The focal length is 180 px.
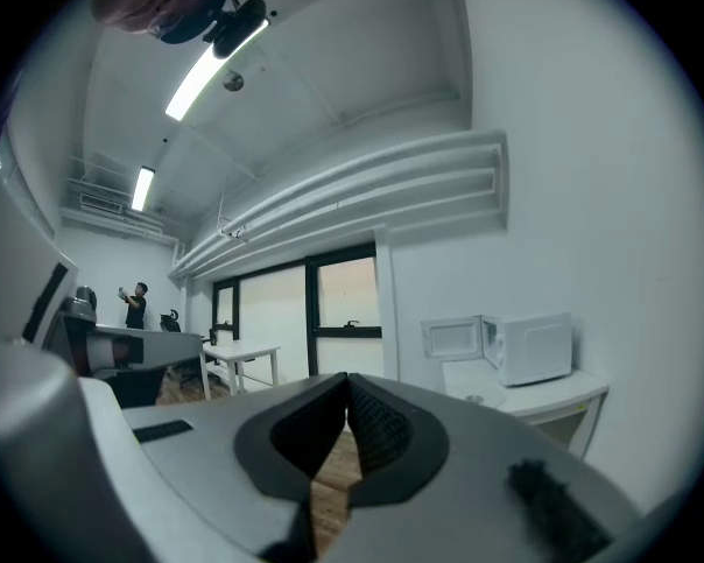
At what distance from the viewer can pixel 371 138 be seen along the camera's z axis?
155.5cm

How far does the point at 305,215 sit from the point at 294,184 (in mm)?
613

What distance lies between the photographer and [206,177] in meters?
2.245

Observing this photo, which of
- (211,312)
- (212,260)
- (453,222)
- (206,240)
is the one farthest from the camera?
(211,312)

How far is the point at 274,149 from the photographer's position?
2059mm

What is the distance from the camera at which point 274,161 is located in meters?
2.247

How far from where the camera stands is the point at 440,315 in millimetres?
1182

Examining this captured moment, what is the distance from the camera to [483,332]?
0.830 metres

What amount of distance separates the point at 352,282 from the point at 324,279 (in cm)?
37.8

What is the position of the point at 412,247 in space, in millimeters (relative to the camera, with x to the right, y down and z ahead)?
(482, -273, 1363)

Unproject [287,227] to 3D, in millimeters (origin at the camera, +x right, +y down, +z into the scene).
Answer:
(-722, -605, 1861)

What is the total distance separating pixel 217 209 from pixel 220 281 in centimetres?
151.8

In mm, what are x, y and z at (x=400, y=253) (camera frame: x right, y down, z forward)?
(394, -229, 1399)

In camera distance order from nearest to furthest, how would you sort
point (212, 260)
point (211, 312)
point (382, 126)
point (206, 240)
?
point (382, 126), point (206, 240), point (212, 260), point (211, 312)

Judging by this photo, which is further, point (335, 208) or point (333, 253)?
point (333, 253)

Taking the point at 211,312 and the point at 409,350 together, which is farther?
the point at 211,312

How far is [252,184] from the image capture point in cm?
245.3

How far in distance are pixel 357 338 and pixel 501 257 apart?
1.439 meters

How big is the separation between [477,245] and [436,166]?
635 mm

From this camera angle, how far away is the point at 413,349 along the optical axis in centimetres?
123.5

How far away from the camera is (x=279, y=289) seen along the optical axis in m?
2.373

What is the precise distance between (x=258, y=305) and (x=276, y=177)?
192.5cm

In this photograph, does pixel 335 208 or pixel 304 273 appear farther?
pixel 304 273
